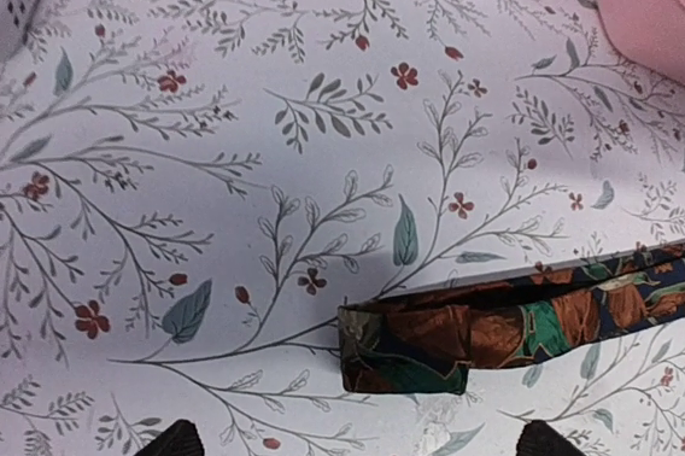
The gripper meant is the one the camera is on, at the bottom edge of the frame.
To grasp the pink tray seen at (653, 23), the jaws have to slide right.
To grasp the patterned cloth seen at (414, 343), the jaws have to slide right.
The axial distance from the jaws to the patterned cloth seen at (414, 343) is 6 centimetres.
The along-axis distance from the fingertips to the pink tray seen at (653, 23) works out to 20 centimetres.
